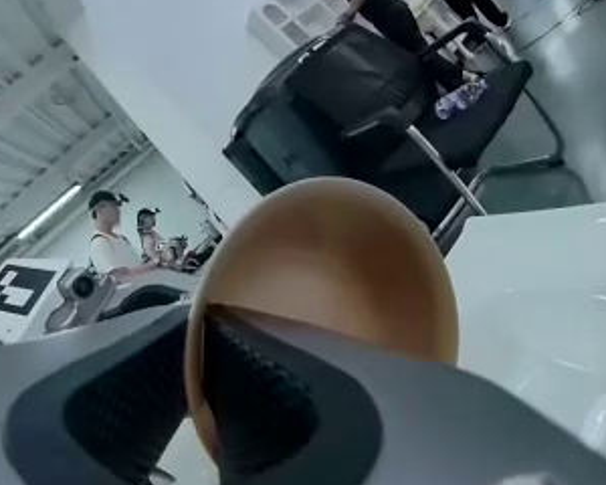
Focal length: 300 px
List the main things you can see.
Gripper fingers, brown bowl, black chair, plastic bottle, people, white table
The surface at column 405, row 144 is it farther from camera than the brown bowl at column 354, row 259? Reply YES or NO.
YES
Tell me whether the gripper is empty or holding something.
The gripper is holding something, with its fingers pinching the rim of a rounded brown object.
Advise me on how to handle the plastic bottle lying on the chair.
Grip it gently around its middle, since thin plastic can crumple if squeezed hard.
